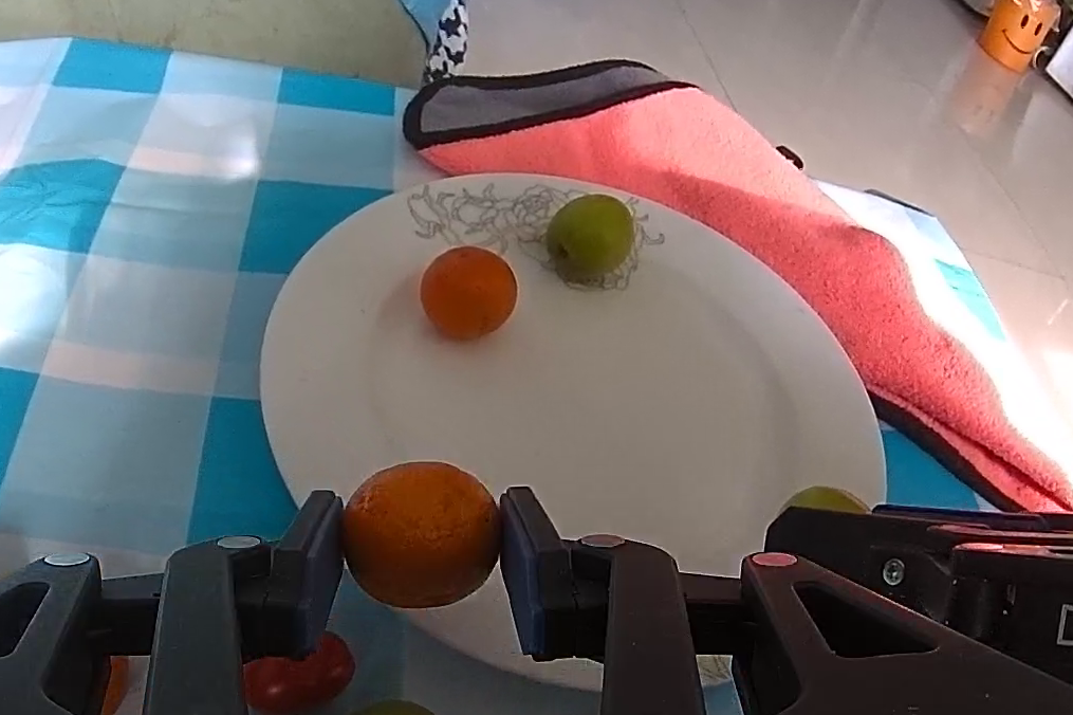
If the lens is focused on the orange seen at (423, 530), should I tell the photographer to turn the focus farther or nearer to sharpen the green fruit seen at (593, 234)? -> Farther.
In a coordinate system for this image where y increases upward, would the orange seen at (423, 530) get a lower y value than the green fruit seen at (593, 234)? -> Yes.
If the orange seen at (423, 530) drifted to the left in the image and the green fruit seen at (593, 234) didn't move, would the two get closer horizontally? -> No.
